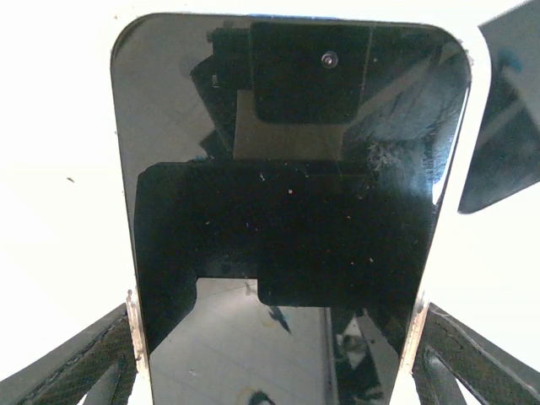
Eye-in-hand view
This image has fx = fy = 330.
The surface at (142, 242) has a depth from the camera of 3.3 inches.
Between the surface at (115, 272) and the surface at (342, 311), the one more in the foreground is the surface at (342, 311).
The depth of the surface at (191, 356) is 3.8 inches.
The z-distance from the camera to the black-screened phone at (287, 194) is 3.1 inches.
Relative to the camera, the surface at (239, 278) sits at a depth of 3.5 inches.
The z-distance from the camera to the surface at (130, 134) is 3.1 inches.
